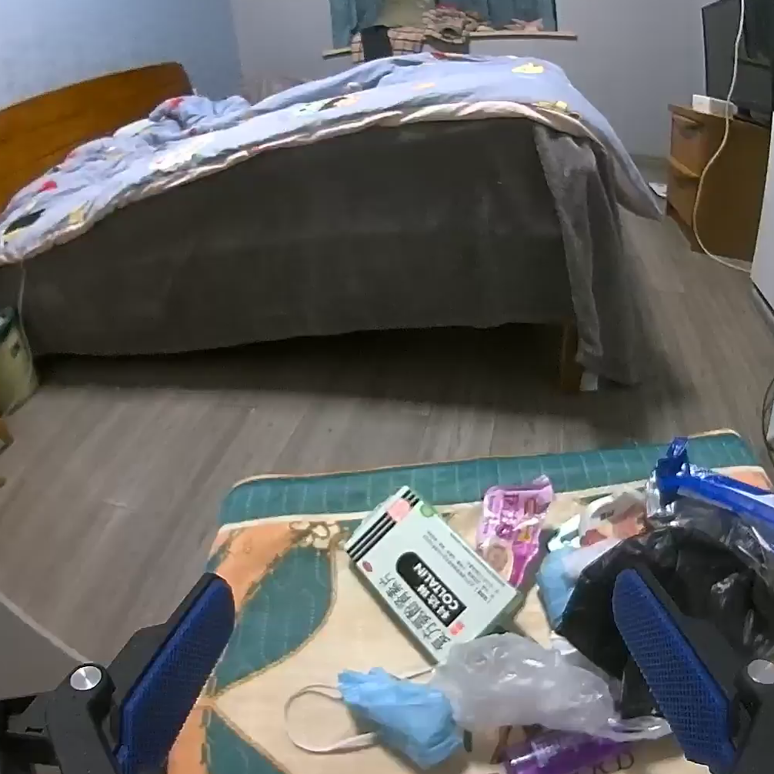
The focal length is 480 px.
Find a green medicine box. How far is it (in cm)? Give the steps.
Pixel: (434, 578)
Opposite edges: (394, 615), (466, 541)
Apparent size = √((466 - 394)² + (615 - 541)²) = 103 px
True size ≈ 7.3 cm
Depth = focal length · true size / apparent size = 480 · 7.3 / 103 = 34.0 cm
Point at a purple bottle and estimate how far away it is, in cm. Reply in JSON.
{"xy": [553, 762], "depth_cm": 22.2}
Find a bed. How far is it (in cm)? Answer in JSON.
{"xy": [288, 228], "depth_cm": 75.5}
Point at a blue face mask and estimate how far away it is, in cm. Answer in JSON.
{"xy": [403, 712], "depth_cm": 24.1}
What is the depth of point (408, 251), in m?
0.728
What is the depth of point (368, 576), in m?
0.340
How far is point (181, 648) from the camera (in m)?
0.080
